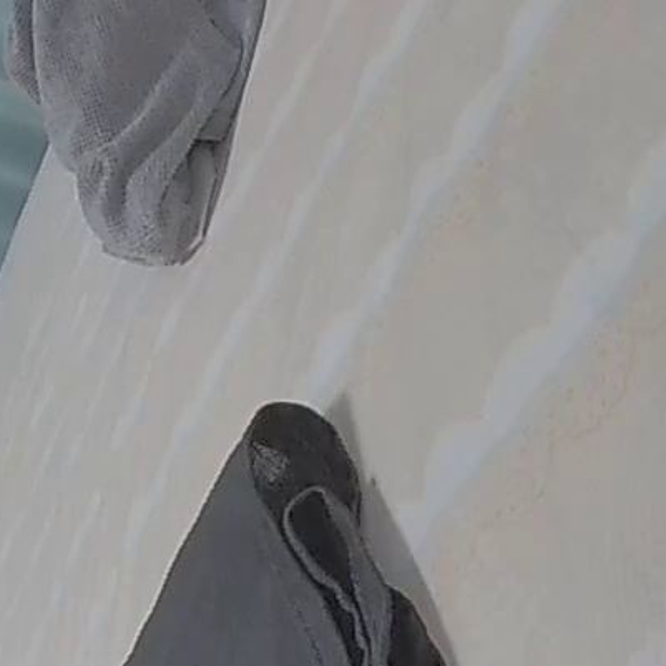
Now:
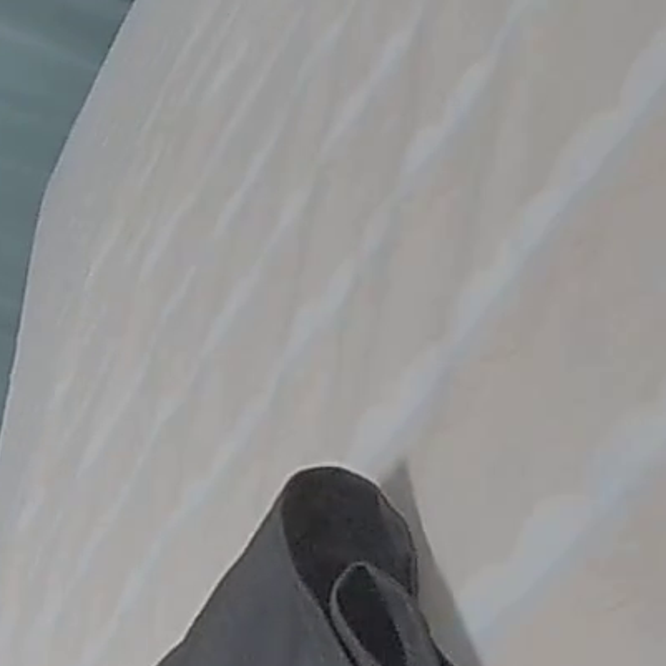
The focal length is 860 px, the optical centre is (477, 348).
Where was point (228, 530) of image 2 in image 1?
out of view
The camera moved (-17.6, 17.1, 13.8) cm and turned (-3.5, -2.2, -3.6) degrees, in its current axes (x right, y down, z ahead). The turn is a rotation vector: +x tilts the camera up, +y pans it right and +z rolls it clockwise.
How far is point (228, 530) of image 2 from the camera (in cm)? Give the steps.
Match in image 1: out of view, so can't triangulate
Depth ≈ 34.8 cm
